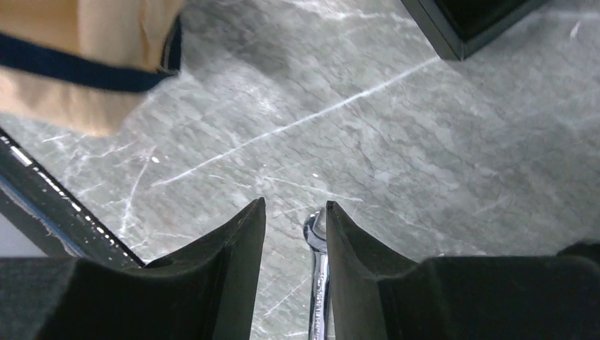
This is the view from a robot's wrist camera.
<question>If I'm looking through this camera, how far away is the spot at (107,142), in mm? Reply in plain English.</question>
<answer>330 mm, roughly.</answer>
<question>Depth to the spot at (202,249), please. Use mm. Reply in plain English.</question>
<answer>86 mm.</answer>
<question>Distance between the spot at (359,244) and the spot at (308,228) please
Use mm. Reply in plain English.</question>
<answer>About 204 mm.</answer>
<question>depth of the spot at (32,150)
Use mm. Reply in plain English.</question>
<answer>369 mm.</answer>
<question>So how far away from us is the spot at (22,83) in this picture, in mm? Reply in plain English.</question>
<answer>Looks like 134 mm.</answer>
<question>Does the spot at (308,228) lie beyond 400 mm of the camera?</question>
<answer>No.</answer>
